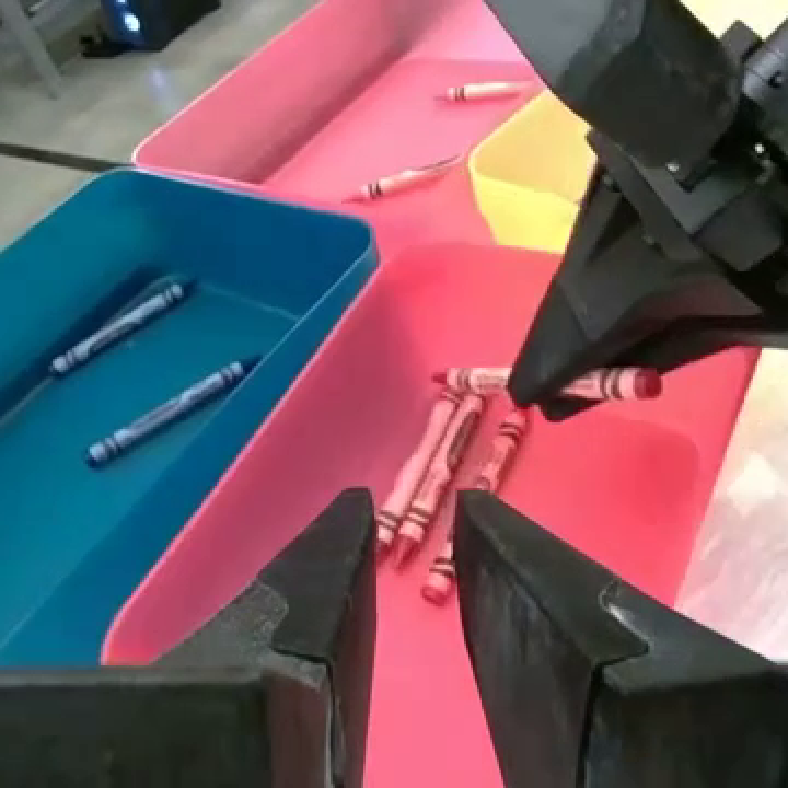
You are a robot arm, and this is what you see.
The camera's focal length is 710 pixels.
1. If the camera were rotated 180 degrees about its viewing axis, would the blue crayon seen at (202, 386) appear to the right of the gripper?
Yes
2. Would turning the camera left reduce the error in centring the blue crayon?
Yes
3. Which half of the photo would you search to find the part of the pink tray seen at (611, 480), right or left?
Right
